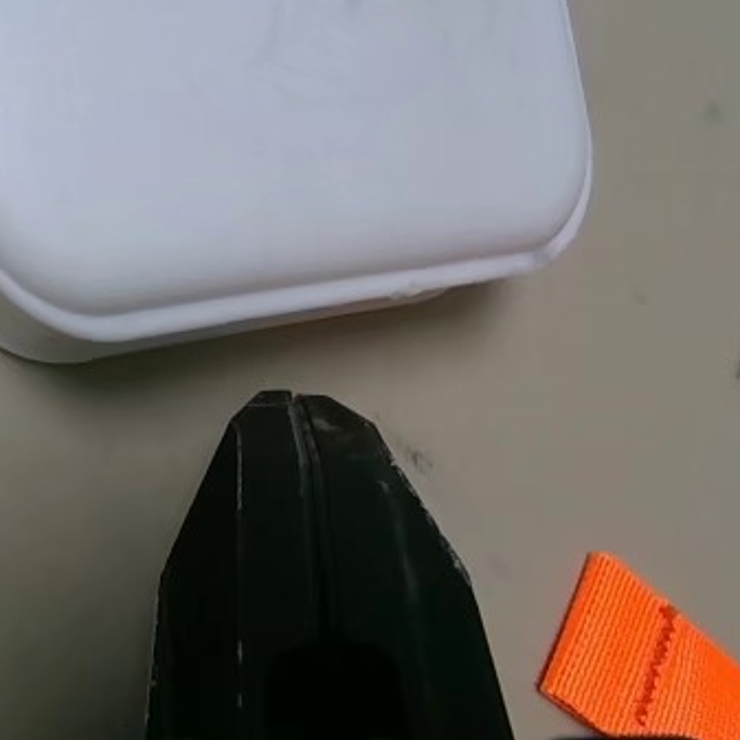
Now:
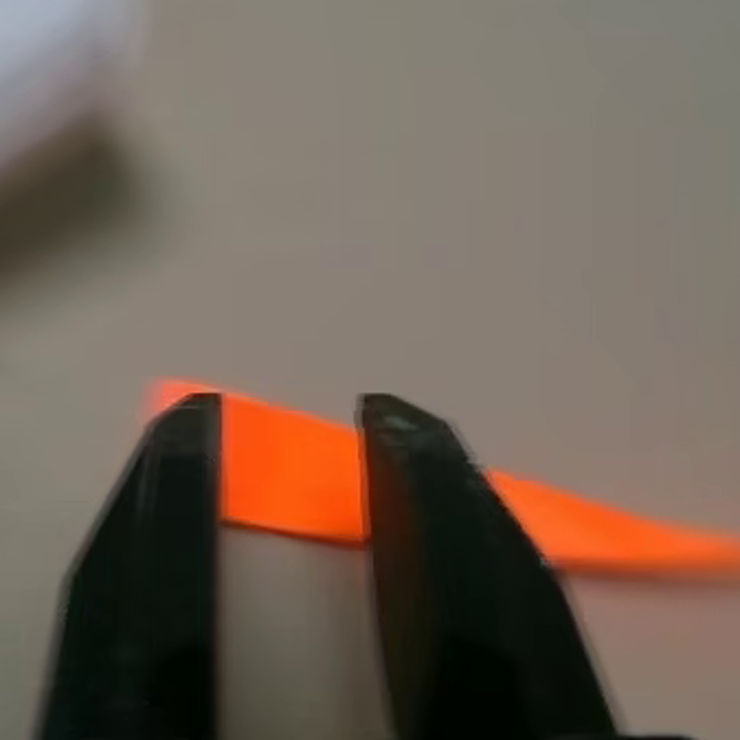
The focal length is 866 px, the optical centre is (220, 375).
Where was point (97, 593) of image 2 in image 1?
on the gripper
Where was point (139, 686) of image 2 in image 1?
on the gripper
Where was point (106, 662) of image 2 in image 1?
on the gripper
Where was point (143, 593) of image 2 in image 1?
on the gripper
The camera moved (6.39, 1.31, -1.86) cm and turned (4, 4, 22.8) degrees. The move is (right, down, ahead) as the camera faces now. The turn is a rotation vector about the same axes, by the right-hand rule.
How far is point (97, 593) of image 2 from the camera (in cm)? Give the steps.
Match in image 1: it moves with the camera, so can't triangulate
Depth by eye ~ 8.8 cm
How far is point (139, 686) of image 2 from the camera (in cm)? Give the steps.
Match in image 1: it moves with the camera, so can't triangulate
Depth by eye ~ 7.6 cm
